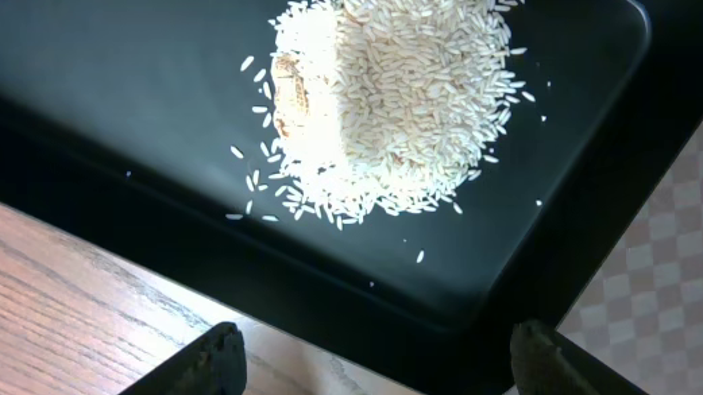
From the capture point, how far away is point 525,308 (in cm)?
18.3

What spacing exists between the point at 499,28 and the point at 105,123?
0.165 meters

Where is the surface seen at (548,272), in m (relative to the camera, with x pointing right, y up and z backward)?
(0.083, -0.032, -0.180)

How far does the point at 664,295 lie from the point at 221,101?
22.3 cm

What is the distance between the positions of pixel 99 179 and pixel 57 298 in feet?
0.217

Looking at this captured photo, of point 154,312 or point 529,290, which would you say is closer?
point 529,290

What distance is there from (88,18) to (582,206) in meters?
0.212

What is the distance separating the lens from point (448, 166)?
18.6 centimetres

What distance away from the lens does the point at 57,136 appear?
185 mm

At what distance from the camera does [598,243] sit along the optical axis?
16.4 centimetres

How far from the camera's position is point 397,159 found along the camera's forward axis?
0.184m

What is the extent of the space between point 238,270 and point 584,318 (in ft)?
0.536

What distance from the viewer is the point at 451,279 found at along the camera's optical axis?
0.661 ft

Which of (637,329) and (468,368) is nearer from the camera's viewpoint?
(468,368)

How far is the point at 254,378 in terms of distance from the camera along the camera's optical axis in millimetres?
218

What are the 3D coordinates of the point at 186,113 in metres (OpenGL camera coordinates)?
(-0.067, 0.034, -0.183)

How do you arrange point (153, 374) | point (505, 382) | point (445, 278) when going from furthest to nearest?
point (445, 278) > point (505, 382) > point (153, 374)

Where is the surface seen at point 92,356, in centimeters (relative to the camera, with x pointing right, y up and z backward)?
(-12.3, -7.6, -21.5)

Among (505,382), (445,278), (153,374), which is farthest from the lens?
(445,278)

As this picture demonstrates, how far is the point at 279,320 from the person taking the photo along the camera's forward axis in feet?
0.537

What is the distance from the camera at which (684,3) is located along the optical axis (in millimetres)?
153

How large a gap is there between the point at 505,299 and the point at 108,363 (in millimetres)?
190
